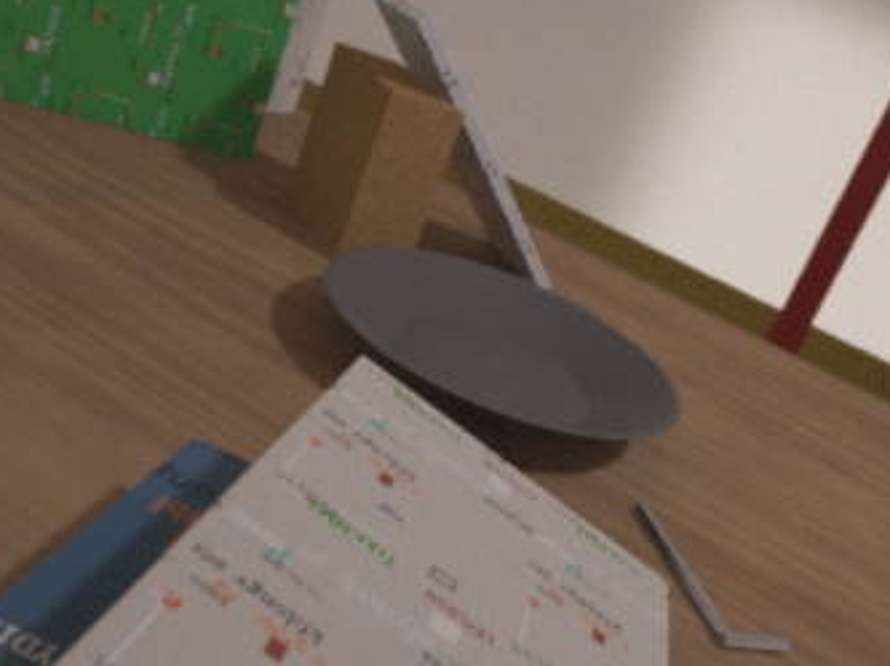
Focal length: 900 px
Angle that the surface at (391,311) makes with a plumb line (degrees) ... 65°
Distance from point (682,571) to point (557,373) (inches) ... 5.3 in
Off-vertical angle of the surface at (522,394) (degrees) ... 90°
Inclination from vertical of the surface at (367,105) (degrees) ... 0°
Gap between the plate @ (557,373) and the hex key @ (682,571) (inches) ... 0.9 in
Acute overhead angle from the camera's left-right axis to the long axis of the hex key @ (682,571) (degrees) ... 76°
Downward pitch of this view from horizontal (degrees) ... 22°
